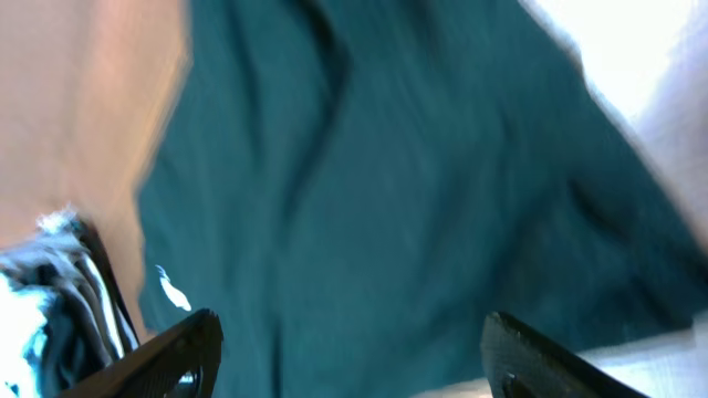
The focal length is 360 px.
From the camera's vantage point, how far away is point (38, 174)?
600 millimetres

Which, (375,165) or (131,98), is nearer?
(375,165)

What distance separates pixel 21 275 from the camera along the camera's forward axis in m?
0.518

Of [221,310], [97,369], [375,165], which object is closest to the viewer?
[375,165]

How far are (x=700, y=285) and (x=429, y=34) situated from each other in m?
0.127

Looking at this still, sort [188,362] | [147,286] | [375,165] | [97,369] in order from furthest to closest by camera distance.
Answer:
[97,369] → [147,286] → [375,165] → [188,362]

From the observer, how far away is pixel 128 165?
1.289 feet

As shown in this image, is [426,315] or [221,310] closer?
[426,315]

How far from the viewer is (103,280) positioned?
21.20 inches

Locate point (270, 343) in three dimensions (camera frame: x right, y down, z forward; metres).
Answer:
(-0.066, 0.119, 0.292)

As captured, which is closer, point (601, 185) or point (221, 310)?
point (601, 185)

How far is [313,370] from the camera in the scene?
267 mm

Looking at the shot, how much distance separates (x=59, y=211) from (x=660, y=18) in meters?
0.810

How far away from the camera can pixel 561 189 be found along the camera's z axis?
13.0 centimetres

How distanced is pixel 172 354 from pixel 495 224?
4.93 inches

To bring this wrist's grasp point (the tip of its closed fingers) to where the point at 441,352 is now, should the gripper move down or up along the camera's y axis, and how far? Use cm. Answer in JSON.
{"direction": "down", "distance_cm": 4.6}

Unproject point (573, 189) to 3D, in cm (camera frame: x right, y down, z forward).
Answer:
(8.0, -0.3, 12.8)

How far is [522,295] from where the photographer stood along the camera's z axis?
15.3 centimetres

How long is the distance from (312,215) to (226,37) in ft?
0.420

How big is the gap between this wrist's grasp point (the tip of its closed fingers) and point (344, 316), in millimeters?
135

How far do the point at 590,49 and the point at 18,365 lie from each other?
69.0 cm

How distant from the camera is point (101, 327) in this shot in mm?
532

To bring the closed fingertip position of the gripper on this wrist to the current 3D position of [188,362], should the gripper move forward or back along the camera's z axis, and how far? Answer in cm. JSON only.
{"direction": "back", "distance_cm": 1.8}

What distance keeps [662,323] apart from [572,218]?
4.4 cm

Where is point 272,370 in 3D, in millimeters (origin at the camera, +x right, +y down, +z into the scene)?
(-66, 147, 303)

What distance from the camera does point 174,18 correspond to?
0.262m

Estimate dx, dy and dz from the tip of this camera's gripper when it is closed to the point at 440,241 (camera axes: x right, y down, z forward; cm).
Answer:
(4.2, -1.4, 7.2)
